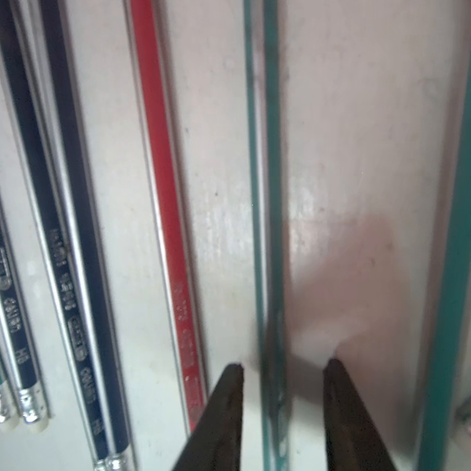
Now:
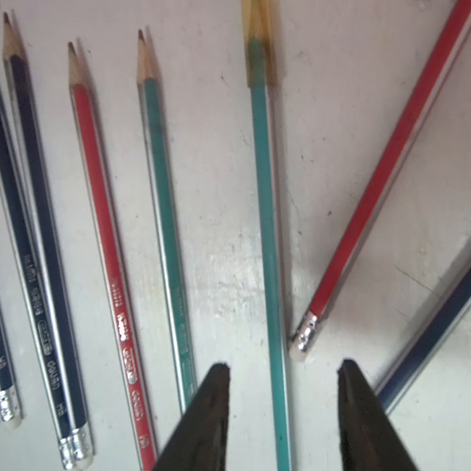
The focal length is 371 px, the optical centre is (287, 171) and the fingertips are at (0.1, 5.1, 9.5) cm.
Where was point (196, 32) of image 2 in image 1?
out of view
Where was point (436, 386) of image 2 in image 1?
out of view
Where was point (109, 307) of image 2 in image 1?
[166, 313]
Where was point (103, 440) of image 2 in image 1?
[148, 465]
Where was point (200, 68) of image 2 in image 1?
out of view
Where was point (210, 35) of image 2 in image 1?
out of view
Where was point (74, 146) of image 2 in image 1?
[125, 75]
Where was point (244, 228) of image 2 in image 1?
[400, 234]
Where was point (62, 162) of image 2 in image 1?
[106, 99]
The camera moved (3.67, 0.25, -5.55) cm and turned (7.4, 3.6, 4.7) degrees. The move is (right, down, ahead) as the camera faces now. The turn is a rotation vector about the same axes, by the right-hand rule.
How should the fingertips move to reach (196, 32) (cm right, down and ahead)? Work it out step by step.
Match in image 1: out of view, so can't triangulate
Depth by eye ~ 13.0 cm
Right of the camera ~ -3.2 cm
Down from the camera ~ -4.5 cm
From the fingertips = (right, down, depth) - fingertips = (-3.2, -4.5, 13.0) - (0.1, 5.1, 9.5) = (-3.3, -9.6, 3.5) cm
Between the fingers? no
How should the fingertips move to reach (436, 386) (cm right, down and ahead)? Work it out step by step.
Match in image 1: out of view, so can't triangulate
Depth by eye ~ 12.7 cm
Right of the camera ~ 5.1 cm
Down from the camera ~ 6.9 cm
From the fingertips = (right, down, depth) - fingertips = (5.1, 6.9, 12.7) - (0.1, 5.1, 9.5) = (5.0, 1.8, 3.2) cm
Between the fingers? no
